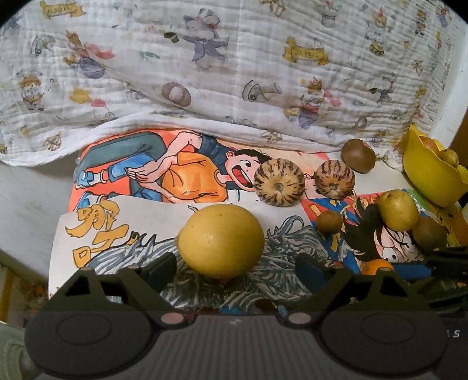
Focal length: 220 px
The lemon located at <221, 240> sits 14 centimetres from the camera.
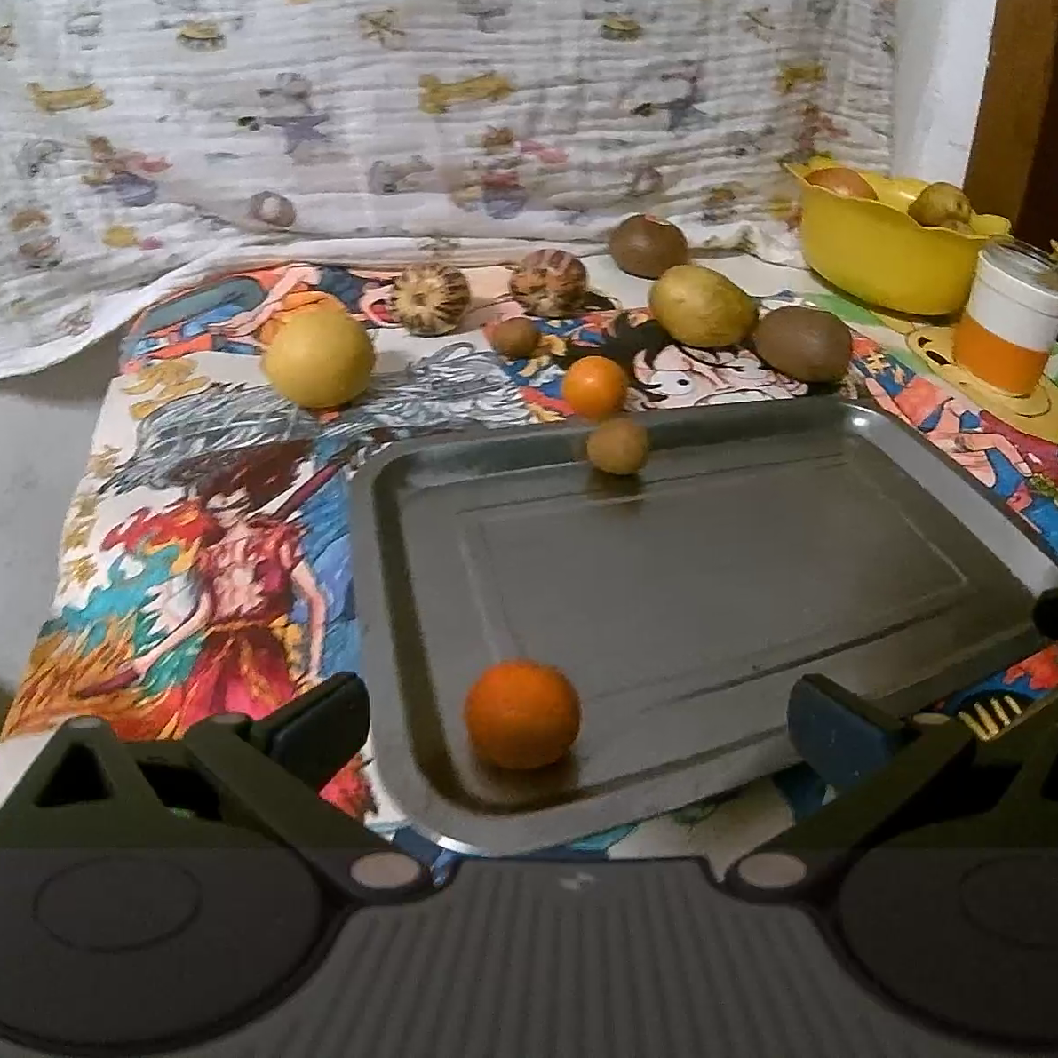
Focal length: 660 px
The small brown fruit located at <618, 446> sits 31 centimetres from the camera.
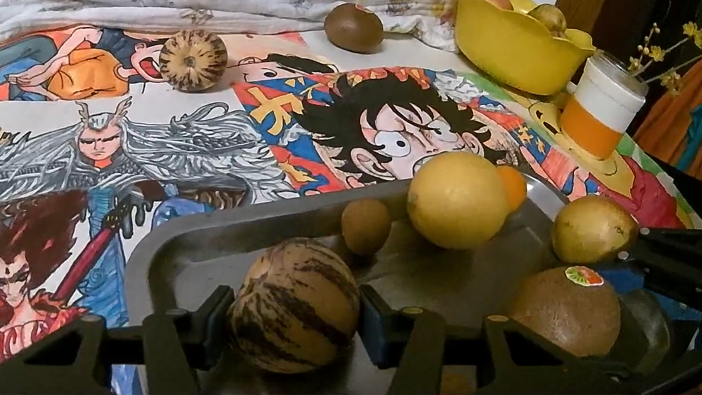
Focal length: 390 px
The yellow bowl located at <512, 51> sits 37 centimetres from the camera.
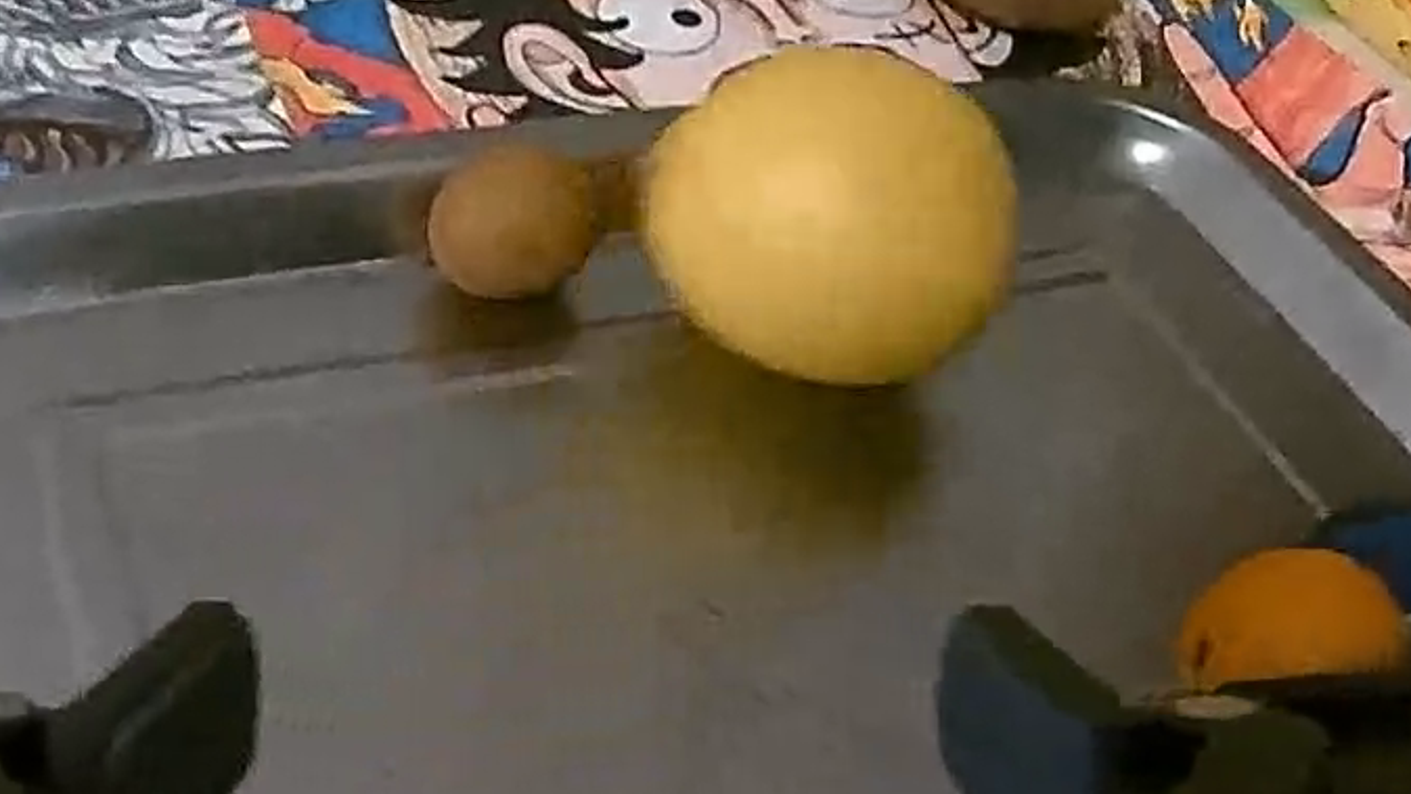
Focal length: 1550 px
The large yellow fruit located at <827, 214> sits 23 centimetres from the camera.
